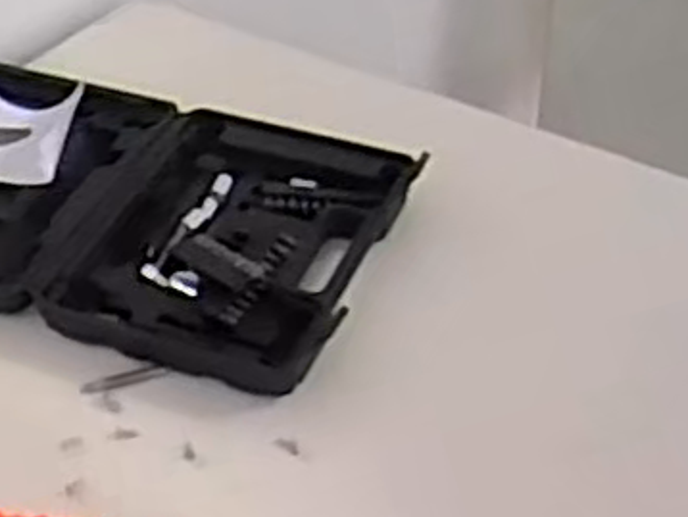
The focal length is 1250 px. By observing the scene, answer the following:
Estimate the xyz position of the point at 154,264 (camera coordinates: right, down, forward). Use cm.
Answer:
(-11.3, 0.4, 74.5)

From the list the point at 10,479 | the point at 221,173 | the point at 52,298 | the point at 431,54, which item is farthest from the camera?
the point at 431,54

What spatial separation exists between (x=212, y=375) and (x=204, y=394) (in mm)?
13

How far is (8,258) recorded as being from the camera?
0.751m

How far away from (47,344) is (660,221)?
0.369 m

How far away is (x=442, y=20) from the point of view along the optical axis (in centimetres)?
152.4

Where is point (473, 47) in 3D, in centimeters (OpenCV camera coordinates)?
(16.5, -26.8, 158.6)

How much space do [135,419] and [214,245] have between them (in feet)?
0.395

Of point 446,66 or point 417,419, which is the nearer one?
point 417,419

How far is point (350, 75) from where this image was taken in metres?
0.897

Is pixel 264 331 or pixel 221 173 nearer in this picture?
pixel 264 331

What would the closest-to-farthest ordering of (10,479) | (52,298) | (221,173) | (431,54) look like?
1. (10,479)
2. (52,298)
3. (221,173)
4. (431,54)

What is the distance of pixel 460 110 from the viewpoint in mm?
846

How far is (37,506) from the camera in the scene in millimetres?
635

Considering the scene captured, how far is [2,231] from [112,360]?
0.423 feet

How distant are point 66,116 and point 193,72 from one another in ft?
0.441

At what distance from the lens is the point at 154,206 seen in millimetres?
779

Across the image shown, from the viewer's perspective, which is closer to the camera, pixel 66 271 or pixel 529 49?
pixel 66 271

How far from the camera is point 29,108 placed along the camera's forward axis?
85.3cm

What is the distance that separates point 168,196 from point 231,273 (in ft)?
0.306

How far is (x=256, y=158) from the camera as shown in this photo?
81.2 centimetres

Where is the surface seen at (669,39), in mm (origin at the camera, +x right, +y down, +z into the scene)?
(417, -281, 1615)

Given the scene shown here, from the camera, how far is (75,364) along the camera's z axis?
70.1 cm
